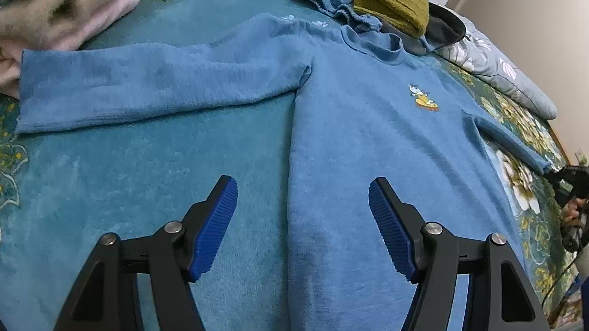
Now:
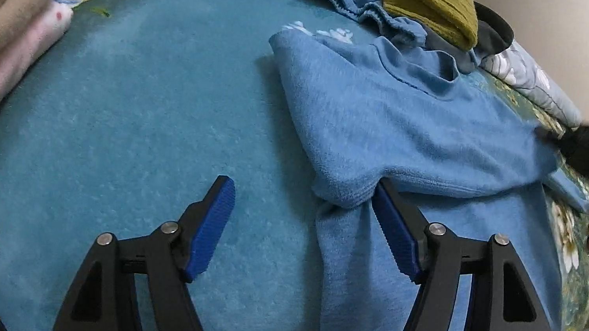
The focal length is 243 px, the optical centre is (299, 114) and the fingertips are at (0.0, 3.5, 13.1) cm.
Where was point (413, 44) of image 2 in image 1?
[369, 29]
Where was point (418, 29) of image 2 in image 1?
[374, 21]
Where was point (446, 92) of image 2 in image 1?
[391, 59]
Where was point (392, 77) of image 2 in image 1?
[350, 48]
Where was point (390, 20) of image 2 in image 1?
[354, 15]
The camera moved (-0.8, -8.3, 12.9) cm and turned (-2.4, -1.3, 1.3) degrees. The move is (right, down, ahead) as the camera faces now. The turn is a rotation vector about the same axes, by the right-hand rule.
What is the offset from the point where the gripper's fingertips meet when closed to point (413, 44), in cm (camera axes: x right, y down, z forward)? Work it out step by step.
In image 1: (369, 29)
Lens distortion: too large to triangulate
Estimated depth ~ 26.0 cm
Right of the camera ~ 13.7 cm
Down from the camera ~ -8.5 cm
Offset = (right, down, depth) - fingertips = (13.7, -8.5, 26.0) - (0.0, 3.5, 13.1) = (13.7, -12.0, 12.9) cm
Would the fingertips close on that exact spot? no
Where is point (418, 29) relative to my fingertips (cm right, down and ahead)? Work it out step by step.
In image 1: (374, 21)
Lens distortion: too large to triangulate
Estimated depth ~ 26.5 cm
Right of the camera ~ 14.9 cm
Down from the camera ~ -10.7 cm
Offset = (right, down, depth) - fingertips = (14.9, -10.7, 26.5) - (0.0, 3.5, 13.1) = (14.9, -14.2, 13.4) cm
Would the fingertips close on that exact spot? no
